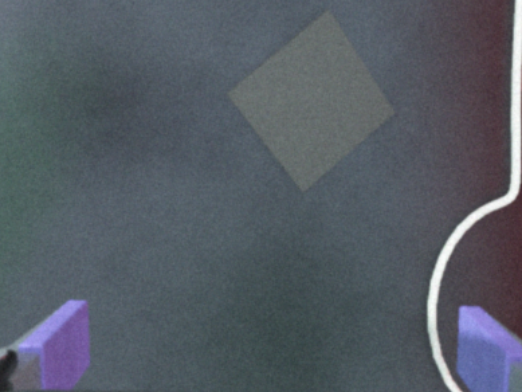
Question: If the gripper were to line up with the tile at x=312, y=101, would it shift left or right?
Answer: right

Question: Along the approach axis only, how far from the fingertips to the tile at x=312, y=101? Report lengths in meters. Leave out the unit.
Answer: 0.153

